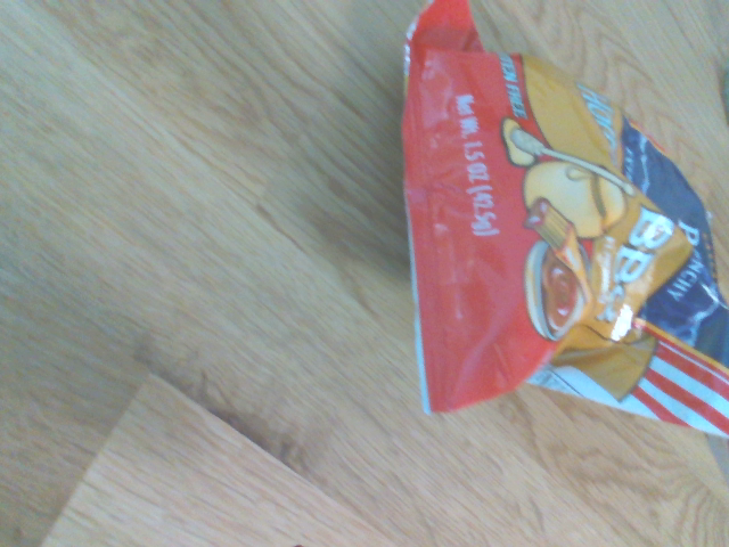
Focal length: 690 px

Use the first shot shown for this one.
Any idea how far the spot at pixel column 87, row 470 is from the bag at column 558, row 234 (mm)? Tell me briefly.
Just about 125 mm.
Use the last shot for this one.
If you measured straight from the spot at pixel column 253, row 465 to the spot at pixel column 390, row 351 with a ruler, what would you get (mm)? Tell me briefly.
Somewhere around 55 mm.
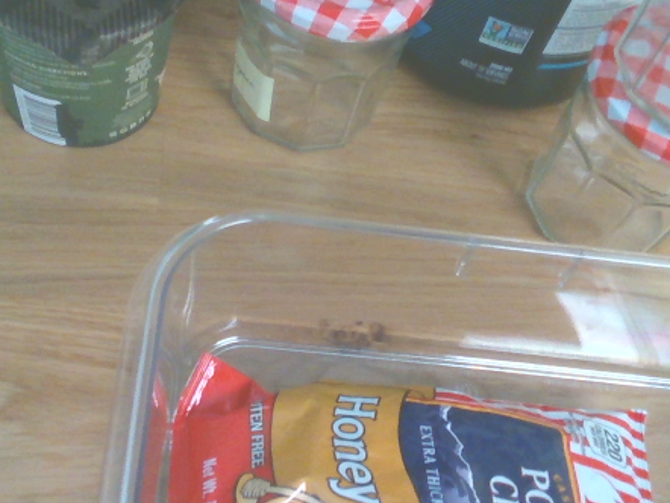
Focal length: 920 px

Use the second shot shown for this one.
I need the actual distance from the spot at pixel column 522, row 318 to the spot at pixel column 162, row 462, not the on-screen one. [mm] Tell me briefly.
About 152 mm apart.
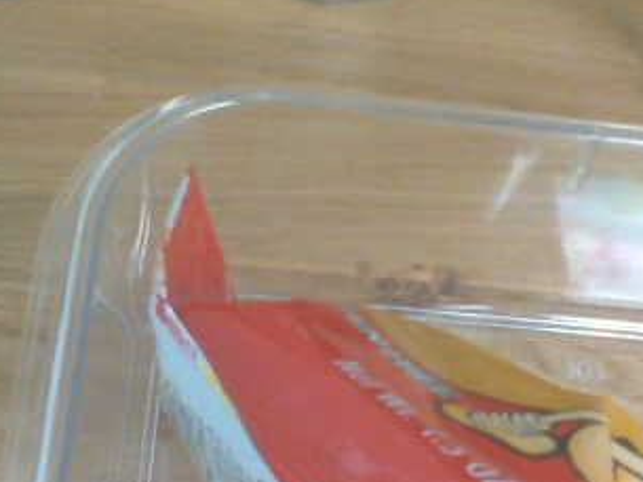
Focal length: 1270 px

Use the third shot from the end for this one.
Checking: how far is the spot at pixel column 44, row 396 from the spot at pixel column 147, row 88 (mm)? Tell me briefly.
Looks like 76 mm.
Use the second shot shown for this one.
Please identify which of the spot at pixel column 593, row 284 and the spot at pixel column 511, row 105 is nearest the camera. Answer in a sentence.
The spot at pixel column 593, row 284 is in front.
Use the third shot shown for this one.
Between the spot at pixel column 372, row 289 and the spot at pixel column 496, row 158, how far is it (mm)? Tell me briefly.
roughly 65 mm
